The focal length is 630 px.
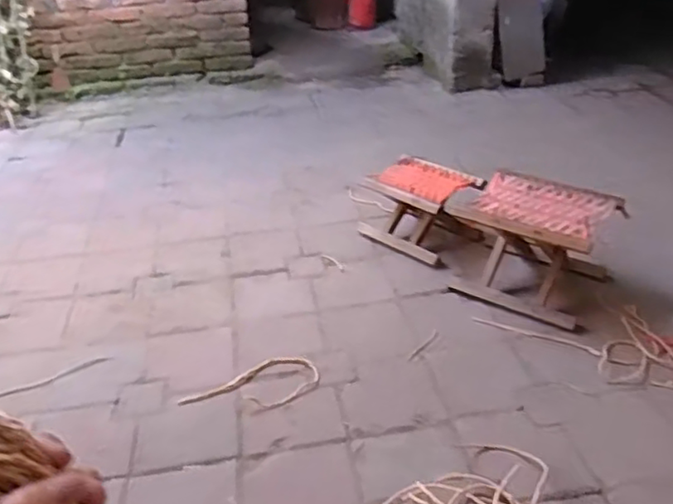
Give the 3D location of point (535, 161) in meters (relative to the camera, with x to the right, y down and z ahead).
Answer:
(0.738, -0.338, 2.348)

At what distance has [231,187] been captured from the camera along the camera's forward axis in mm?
2211

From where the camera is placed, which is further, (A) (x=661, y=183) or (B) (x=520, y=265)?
(A) (x=661, y=183)

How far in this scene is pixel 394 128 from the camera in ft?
8.522

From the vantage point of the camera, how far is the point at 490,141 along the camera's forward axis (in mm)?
2507

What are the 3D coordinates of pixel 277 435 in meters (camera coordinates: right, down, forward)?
(-0.115, 0.358, 1.230)

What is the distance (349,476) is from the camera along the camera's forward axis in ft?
3.771

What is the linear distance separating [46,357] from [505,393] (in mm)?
1033

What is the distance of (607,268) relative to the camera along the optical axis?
1.665 m

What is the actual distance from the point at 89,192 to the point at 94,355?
91.1cm

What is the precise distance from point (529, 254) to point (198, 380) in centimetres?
87.5

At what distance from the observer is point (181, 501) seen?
110.1cm

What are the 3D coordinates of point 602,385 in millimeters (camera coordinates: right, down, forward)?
(563, 282, 1337)

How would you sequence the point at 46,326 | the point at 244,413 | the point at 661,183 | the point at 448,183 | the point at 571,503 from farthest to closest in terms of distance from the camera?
the point at 661,183, the point at 448,183, the point at 46,326, the point at 244,413, the point at 571,503

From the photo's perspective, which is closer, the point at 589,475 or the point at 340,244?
the point at 589,475

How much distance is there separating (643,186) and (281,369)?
1.460 m

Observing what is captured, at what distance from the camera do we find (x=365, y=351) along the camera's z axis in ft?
4.625

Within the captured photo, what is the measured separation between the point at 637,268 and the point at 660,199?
0.458 metres

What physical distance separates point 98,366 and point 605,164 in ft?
6.096

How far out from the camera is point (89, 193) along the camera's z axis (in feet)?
7.208

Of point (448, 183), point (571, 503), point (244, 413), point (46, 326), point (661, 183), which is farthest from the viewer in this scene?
point (661, 183)

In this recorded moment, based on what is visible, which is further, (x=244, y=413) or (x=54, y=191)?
(x=54, y=191)

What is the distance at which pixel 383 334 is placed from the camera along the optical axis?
1.464m
